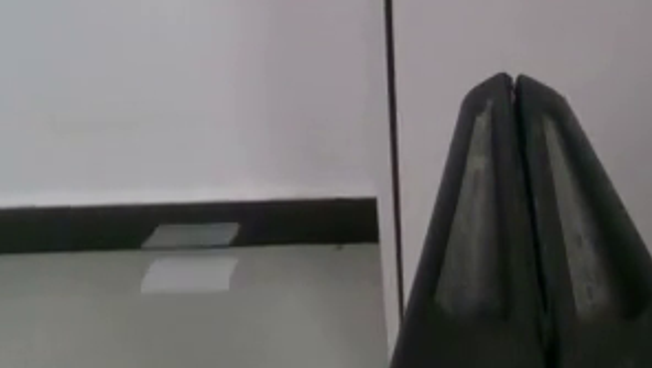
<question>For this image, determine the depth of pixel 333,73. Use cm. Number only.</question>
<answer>62.9</answer>
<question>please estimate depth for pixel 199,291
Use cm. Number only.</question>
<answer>74.5</answer>
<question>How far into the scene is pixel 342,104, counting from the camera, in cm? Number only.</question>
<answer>65.4</answer>
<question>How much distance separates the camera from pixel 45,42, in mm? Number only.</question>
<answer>630</answer>
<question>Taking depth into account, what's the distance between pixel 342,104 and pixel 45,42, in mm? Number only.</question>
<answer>249</answer>
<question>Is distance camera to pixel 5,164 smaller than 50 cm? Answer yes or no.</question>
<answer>no</answer>
